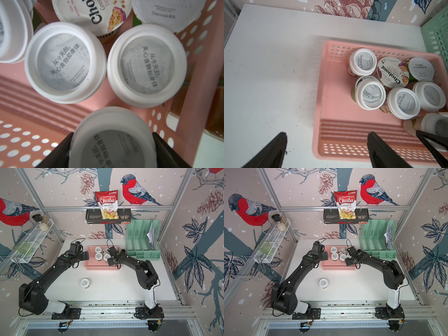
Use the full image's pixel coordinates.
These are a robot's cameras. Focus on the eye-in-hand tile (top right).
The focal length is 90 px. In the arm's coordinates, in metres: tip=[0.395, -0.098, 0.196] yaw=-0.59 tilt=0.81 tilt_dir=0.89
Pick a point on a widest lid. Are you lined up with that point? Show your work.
Widest lid: pixel (393, 72)
Going straight down, the gripper lands at: (321, 123)
Error right in the image: about 0.202 m
Error up in the image: about 0.130 m
Image right, in the arm's axes = (cos(yaw), sin(yaw)) = (cos(-0.59), sin(-0.59)) = (0.831, -0.556)
Image up, in the arm's axes = (-sin(yaw), cos(yaw)) = (0.556, 0.831)
Move = error right * image right + error up * image up = 0.202 * (0.831, -0.556) + 0.130 * (0.556, 0.831) = (0.240, -0.004) m
New position = tip + move = (0.395, -0.098) + (0.240, -0.004) = (0.635, -0.102) m
Length of the move = sqrt(0.240^2 + (-0.004)^2) = 0.240 m
Lined up (within 0.02 m)? 0.240 >= 0.02, so no
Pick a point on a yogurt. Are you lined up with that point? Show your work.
Yogurt: pixel (404, 103)
Going straight down, the gripper lands at: (321, 123)
Error right in the image: about 0.197 m
Error up in the image: about 0.045 m
Image right, in the arm's axes = (cos(yaw), sin(yaw)) = (cos(-0.59), sin(-0.59)) = (0.831, -0.556)
Image up, in the arm's axes = (-sin(yaw), cos(yaw)) = (0.556, 0.831)
Move = error right * image right + error up * image up = 0.197 * (0.831, -0.556) + 0.045 * (0.556, 0.831) = (0.189, -0.072) m
New position = tip + move = (0.395, -0.098) + (0.189, -0.072) = (0.584, -0.170) m
Length of the move = sqrt(0.189^2 + (-0.072)^2) = 0.202 m
Lined up (within 0.02 m)? 0.202 >= 0.02, so no
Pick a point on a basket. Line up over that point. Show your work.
Basket: pixel (319, 94)
Going straight down, the gripper lands at: (321, 123)
Error right in the image: about -0.009 m
Error up in the image: about 0.062 m
Image right, in the arm's axes = (cos(yaw), sin(yaw)) = (cos(-0.59), sin(-0.59)) = (0.831, -0.556)
Image up, in the arm's axes = (-sin(yaw), cos(yaw)) = (0.556, 0.831)
Move = error right * image right + error up * image up = -0.009 * (0.831, -0.556) + 0.062 * (0.556, 0.831) = (0.027, 0.057) m
New position = tip + move = (0.395, -0.098) + (0.027, 0.057) = (0.422, -0.041) m
Length of the move = sqrt(0.027^2 + 0.057^2) = 0.063 m
Lined up before moving (within 0.02 m)? 0.063 >= 0.02, so no
